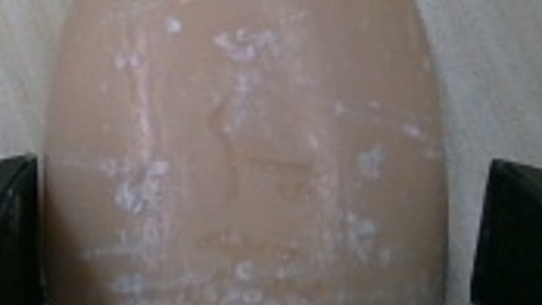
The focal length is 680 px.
Tell me the distance from the viewpoint to the spot at pixel 275,132. Tell me briefly. -> Depth: 7.5cm.
distance from camera to the spot at pixel 169,247? Tell me briefly. -> It's roughly 7.4cm from the lens.
Check whether the distance from the camera to the spot at pixel 116,200 exceeds 5cm. (Y/N) -> Y.
Depth of the spot at pixel 484,14 from the viewer? Tell me briefly. -> Somewhere near 12.1cm.
What depth would a depth sensor at the camera report for the spot at pixel 225,132? Tell me briefly. -> 7.5cm.
